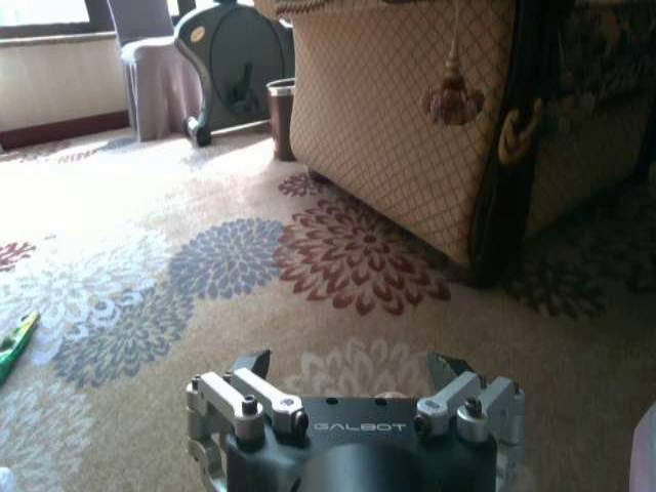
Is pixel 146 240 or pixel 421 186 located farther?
pixel 146 240

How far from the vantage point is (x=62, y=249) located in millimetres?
1054

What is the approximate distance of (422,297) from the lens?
75.8 cm

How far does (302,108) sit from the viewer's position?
123.7 centimetres

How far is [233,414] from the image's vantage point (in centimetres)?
12.8

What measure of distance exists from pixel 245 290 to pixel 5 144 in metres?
2.389

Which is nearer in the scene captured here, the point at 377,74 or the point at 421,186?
the point at 421,186

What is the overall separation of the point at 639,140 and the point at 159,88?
2.329m

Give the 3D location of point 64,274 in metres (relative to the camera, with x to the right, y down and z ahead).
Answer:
(-0.765, 0.050, 0.945)

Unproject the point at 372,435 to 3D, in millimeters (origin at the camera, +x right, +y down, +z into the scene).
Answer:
(14, 49, 119)

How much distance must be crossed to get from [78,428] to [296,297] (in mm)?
438

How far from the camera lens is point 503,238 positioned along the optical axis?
730 mm

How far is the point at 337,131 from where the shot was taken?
3.467 feet

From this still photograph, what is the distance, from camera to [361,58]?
0.919 m

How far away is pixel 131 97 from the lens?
2.165 m

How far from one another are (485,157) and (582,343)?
0.319 m

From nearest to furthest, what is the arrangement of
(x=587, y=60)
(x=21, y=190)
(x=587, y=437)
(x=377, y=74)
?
1. (x=587, y=437)
2. (x=587, y=60)
3. (x=377, y=74)
4. (x=21, y=190)

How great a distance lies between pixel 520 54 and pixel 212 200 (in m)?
1.042

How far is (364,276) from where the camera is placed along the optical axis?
83.3cm

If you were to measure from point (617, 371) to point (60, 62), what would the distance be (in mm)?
3039

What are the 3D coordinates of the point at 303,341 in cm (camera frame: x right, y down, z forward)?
(-5.9, 13.9, 68.0)

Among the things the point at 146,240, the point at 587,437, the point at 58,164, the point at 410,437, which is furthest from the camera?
the point at 58,164

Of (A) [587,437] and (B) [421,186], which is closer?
(A) [587,437]
